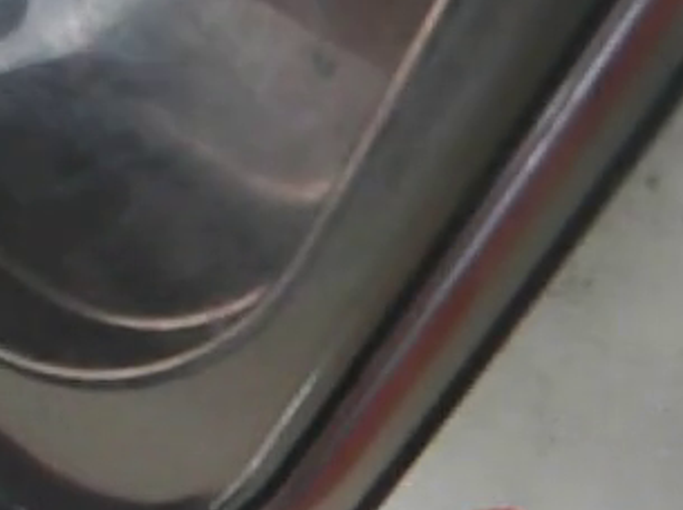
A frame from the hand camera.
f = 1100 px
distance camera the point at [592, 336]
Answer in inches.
7 in
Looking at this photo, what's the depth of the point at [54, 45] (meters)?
0.20 m
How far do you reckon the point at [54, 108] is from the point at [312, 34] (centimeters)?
5 cm
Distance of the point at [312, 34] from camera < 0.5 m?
Yep
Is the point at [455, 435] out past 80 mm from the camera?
Yep
